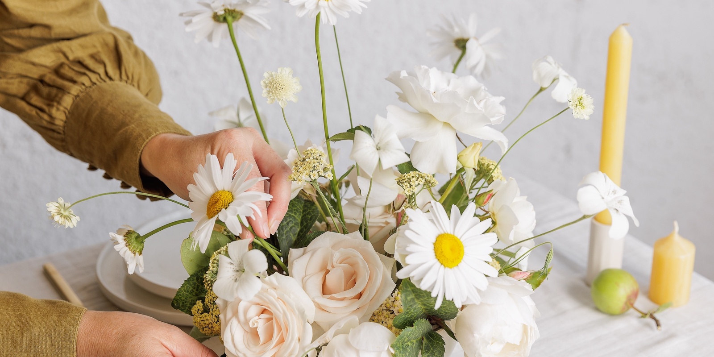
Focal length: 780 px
<question>the white rose seen at (342, 276), width</question>
<answer>Roughly 74 mm.</answer>
<question>Find the distance between the white lisianthus bloom seen at (442, 116) and the camera.</question>
<answer>Roughly 528 mm.</answer>
<question>how far away is the white daisy seen at (447, 253) from the camera in this shot</question>
<answer>Roughly 486 mm.</answer>
<question>Grasp planning: width of the white daisy seen at (447, 253)?</question>
<answer>Roughly 68 mm.</answer>
<question>width of the yellow taper candle seen at (615, 109)?</question>
<answer>Roughly 24 mm.</answer>
<question>I'm about to grab the white lisianthus bloom seen at (442, 116). How wide is it?</question>
<answer>Roughly 85 mm.</answer>
<question>Compute the real length of the yellow taper candle seen at (615, 109).</question>
<answer>Roughly 205 mm.</answer>
